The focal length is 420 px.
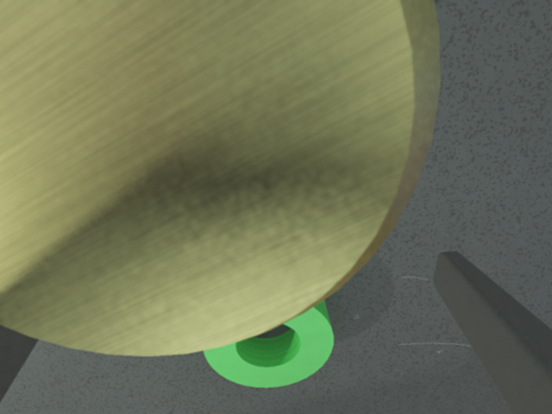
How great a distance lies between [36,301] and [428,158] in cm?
16.4

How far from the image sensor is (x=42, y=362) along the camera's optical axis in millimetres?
226

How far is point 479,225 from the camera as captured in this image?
7.85 inches

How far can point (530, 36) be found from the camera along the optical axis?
158mm

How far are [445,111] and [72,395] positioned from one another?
252 millimetres

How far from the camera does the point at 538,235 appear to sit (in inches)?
8.06

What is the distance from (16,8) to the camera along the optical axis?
0.107ft

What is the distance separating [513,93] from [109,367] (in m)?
0.240

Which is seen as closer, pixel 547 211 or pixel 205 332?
pixel 205 332

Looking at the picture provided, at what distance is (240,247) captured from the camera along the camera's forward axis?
0.152 feet

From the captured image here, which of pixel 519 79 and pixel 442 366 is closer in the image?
pixel 519 79

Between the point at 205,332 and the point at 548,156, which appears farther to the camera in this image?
the point at 548,156

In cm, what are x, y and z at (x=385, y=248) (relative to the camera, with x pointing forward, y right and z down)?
(20.2, 5.2, 2.0)

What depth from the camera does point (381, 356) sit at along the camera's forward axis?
24.2cm

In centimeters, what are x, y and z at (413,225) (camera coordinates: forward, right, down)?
(19.7, 6.3, 0.9)

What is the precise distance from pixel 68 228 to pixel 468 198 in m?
0.183

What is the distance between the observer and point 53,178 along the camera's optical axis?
40mm
